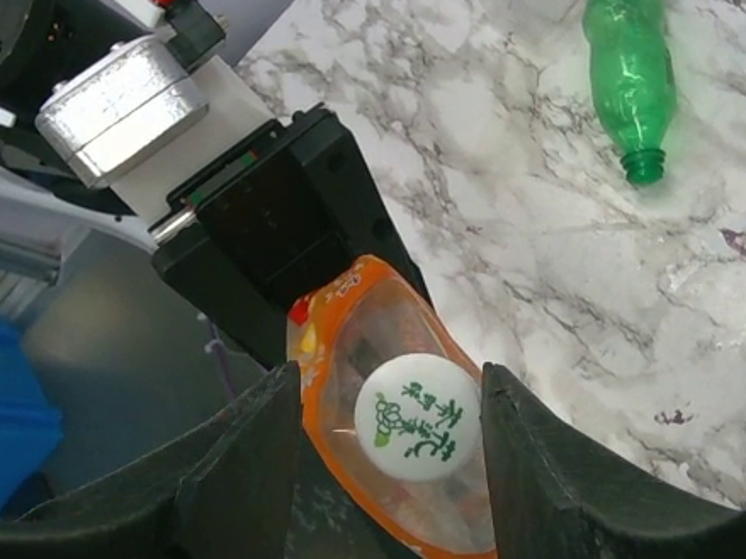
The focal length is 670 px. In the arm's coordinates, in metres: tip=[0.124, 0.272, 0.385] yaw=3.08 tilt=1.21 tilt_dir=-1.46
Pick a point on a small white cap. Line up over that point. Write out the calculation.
Small white cap: pixel (418, 405)
Going straight down, the gripper lands at: (640, 459)
Offset right in the image ≈ 0.006 m (measured parallel to the ground, though from here the point appears left of the landing spot)
Offset up in the image ≈ -0.006 m (measured parallel to the ground, though from here the point appears above the landing spot)
Image right, in the arm's axes = (cos(yaw), sin(yaw)) = (cos(3.08), sin(3.08)) = (-0.998, 0.062)
Image up, in the arm's axes = (-sin(yaw), cos(yaw)) = (-0.062, -0.998)
Move = offset right × image right + offset up × image up = 0.006 × (-0.998, 0.062) + (-0.006) × (-0.062, -0.998) = (-0.006, 0.006) m
Target = tip + move = (0.124, 0.272) + (-0.006, 0.006) = (0.118, 0.278) m
Distance to move = √((-0.006)² + 0.006²) = 0.008 m
Lined up before moving (within 0.02 m)? 0.008 < 0.02, so yes
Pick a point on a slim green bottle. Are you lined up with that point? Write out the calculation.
Slim green bottle: pixel (634, 90)
Going straight down, the gripper lands at: (640, 459)
Offset right in the image ≈ 0.034 m
Offset up in the image ≈ 0.257 m
Image right, in the arm's axes = (cos(yaw), sin(yaw)) = (cos(3.08), sin(3.08)) = (-0.998, 0.062)
Image up, in the arm's axes = (-sin(yaw), cos(yaw)) = (-0.062, -0.998)
Move = offset right × image right + offset up × image up = 0.034 × (-0.998, 0.062) + 0.257 × (-0.062, -0.998) = (-0.050, -0.254) m
Target = tip + move = (0.124, 0.272) + (-0.050, -0.254) = (0.074, 0.018) m
Distance to move = √((-0.050)² + (-0.254)²) = 0.259 m
Lined up (within 0.02 m)? 0.259 ≥ 0.02, so no
